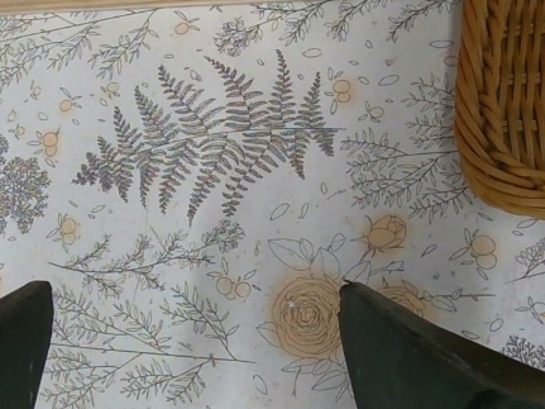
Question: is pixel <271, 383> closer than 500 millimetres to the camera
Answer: yes

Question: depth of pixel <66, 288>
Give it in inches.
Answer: About 12.2 inches from the camera.

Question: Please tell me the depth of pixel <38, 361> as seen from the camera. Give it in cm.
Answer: Roughly 12.6 centimetres.

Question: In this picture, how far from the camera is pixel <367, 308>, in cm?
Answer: It's about 12.8 centimetres away.

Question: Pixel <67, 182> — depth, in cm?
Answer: About 32.6 centimetres from the camera.

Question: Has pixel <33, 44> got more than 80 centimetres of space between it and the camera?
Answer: no

